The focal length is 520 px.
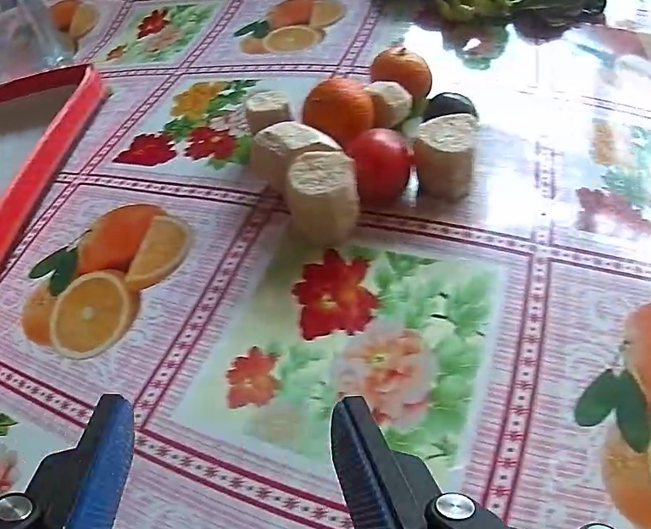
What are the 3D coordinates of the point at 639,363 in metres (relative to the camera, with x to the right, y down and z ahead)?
(0.116, 0.034, 0.162)

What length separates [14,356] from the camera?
0.647ft

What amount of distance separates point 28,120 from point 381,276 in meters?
0.30

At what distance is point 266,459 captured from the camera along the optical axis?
159 millimetres

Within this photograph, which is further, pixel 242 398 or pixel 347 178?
pixel 347 178

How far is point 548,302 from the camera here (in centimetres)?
18.5

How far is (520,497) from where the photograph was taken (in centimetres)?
14.1

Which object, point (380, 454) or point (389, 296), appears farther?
point (389, 296)

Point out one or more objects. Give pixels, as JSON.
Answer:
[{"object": "dark fruit", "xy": [449, 104]}]

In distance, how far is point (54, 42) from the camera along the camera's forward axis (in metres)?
0.37

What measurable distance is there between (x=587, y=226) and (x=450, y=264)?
0.07m

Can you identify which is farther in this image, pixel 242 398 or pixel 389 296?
pixel 389 296

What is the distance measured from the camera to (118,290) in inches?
8.50

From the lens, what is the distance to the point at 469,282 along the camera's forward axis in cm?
19.6

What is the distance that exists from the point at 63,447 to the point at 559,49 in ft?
1.16

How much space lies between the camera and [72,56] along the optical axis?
1.377 ft

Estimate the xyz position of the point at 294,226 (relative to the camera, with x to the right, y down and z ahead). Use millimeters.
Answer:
(-13, -16, 228)

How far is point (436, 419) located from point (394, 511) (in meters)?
0.09
